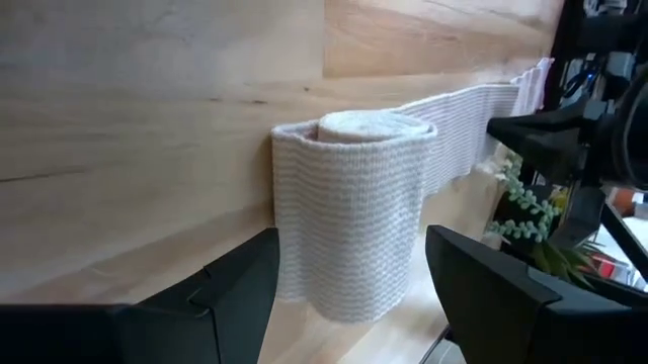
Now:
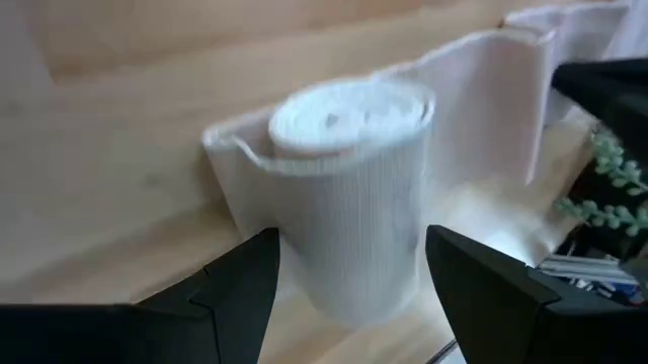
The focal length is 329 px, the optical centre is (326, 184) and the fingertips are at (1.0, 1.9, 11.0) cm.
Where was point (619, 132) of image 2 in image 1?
[528, 160]
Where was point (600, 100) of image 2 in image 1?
[516, 139]
